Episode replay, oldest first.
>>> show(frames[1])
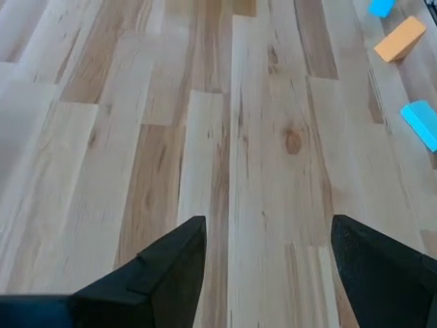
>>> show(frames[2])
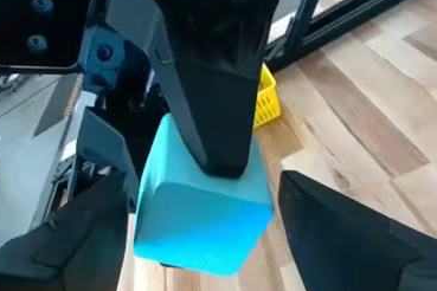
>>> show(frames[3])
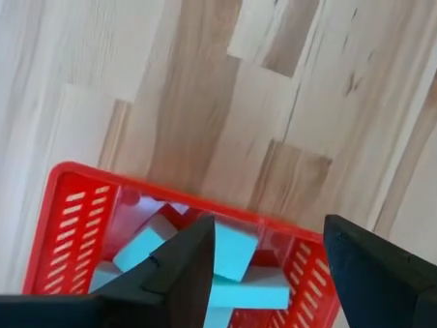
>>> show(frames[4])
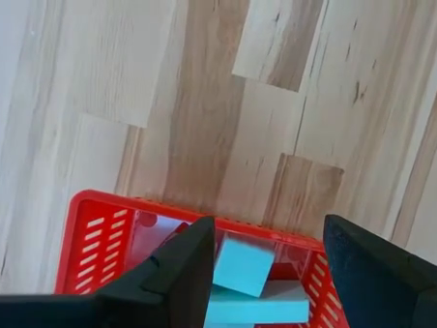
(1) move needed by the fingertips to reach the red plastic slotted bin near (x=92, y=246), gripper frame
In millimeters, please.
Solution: Travel 92 mm left, 36 mm down and 47 mm forward.
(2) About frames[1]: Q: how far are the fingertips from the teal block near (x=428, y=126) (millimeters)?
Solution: Distance is 318 mm.
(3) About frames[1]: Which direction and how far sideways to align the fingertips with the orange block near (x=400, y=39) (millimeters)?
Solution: Roughly 193 mm right for the orange block near (x=400, y=39).
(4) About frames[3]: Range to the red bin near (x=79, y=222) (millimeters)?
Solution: About 169 mm.
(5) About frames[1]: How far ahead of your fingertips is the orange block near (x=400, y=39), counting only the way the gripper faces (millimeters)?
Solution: 348 mm.
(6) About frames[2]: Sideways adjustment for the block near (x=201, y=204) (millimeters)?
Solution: Should be 3 mm left.
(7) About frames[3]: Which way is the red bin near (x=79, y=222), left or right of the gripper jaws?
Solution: Left, that's it.
